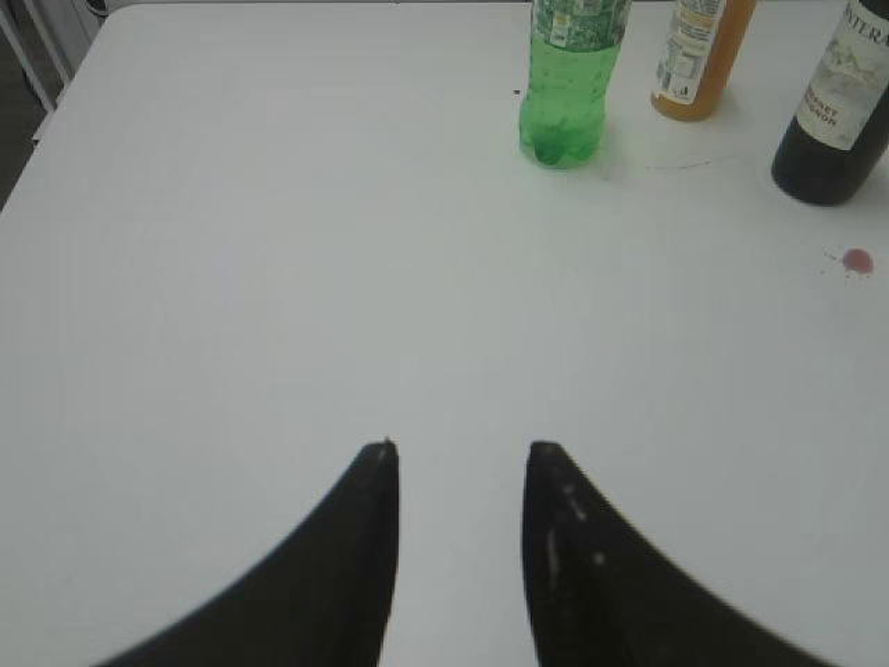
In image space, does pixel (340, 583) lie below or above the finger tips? Below
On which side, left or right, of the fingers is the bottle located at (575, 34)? Right
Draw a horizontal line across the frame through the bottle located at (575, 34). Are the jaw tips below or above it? Below
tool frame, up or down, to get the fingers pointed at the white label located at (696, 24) Up
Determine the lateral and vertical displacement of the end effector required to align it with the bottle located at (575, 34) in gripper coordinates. 6.7 cm to the right, 8.5 cm up
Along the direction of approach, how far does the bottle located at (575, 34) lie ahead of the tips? Roughly 31.3 cm
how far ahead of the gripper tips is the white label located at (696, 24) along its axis Roughly 37.9 cm
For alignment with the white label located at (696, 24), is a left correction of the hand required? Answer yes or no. No
